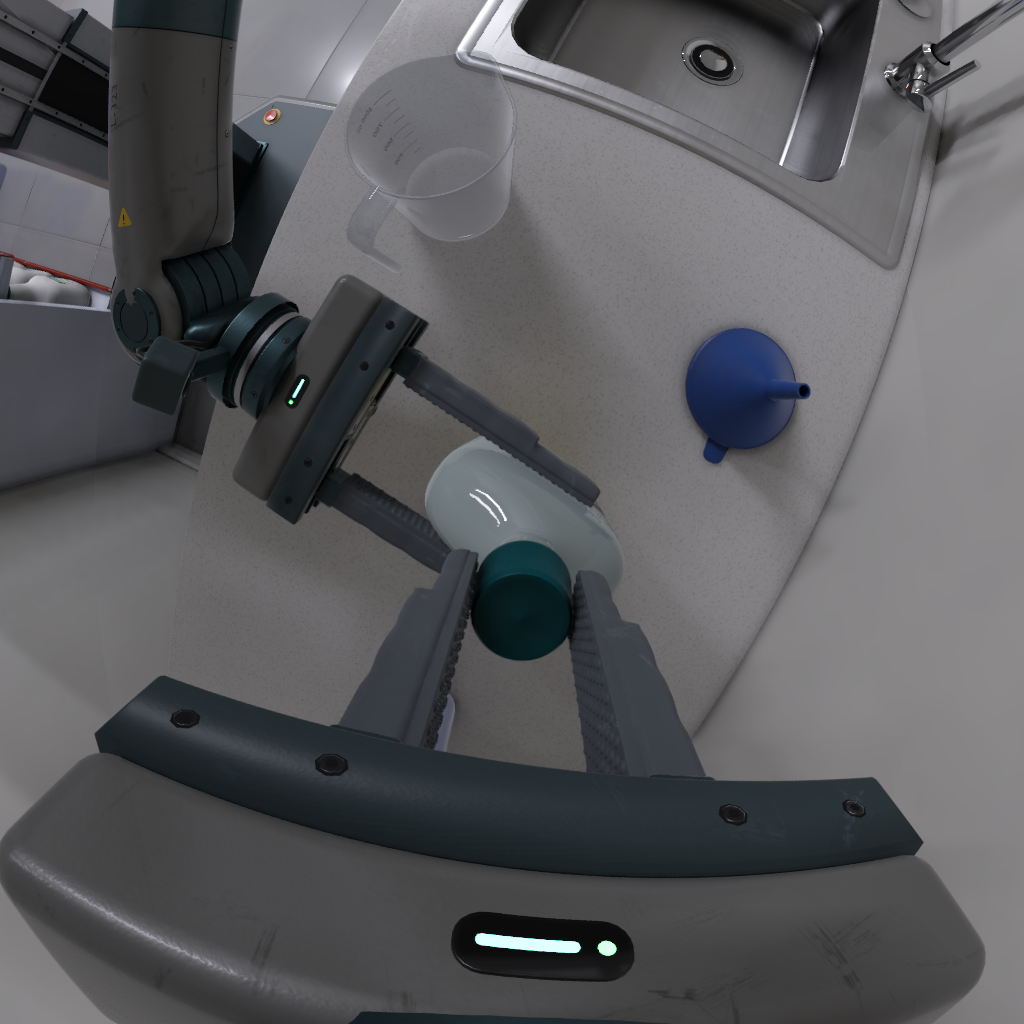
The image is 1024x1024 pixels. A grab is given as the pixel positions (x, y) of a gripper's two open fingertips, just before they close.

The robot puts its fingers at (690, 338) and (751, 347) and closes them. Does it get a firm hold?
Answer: No

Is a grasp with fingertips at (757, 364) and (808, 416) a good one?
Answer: Yes

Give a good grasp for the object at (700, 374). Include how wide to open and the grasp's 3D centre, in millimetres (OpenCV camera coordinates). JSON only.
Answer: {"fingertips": [[791, 428], [792, 351]], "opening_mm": 61, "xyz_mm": [219, -96, 370]}

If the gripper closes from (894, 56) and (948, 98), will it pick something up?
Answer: Yes

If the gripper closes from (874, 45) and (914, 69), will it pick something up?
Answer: No

